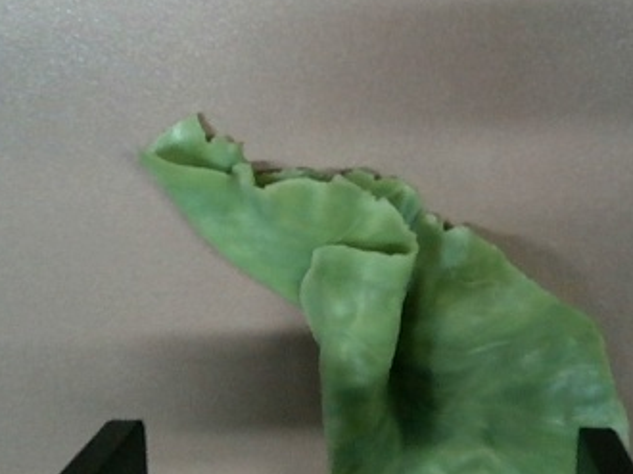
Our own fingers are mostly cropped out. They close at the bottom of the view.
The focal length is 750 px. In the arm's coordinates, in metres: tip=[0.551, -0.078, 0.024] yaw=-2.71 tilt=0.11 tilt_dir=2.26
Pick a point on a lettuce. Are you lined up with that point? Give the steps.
Lettuce: pixel (413, 398)
Going straight down, the gripper lands at: (364, 432)
Offset right in the image ≈ 0.013 m
Offset up in the image ≈ 0.002 m
Image right, in the arm's axes = (cos(yaw), sin(yaw)) = (cos(-2.71), sin(-2.71)) = (-0.908, -0.418)
Image up, in the arm's axes = (-sin(yaw), cos(yaw)) = (0.418, -0.908)
Move = offset right × image right + offset up × image up = 0.013 × (-0.908, -0.418) + 0.002 × (0.418, -0.908) = (-0.011, -0.007) m
Goal = tip + move = (0.551, -0.078) + (-0.011, -0.007) = (0.540, -0.085) m
Distance to move = √((-0.011)² + (-0.007)²) = 0.013 m
Lined up (within 0.02 m)? 0.013 < 0.02, so yes
